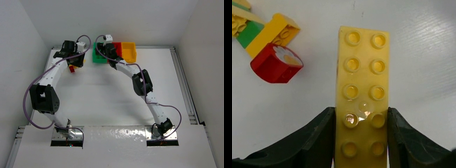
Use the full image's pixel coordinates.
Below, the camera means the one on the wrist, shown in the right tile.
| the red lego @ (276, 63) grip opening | 5.1 cm |
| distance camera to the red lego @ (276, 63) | 26.0 cm |
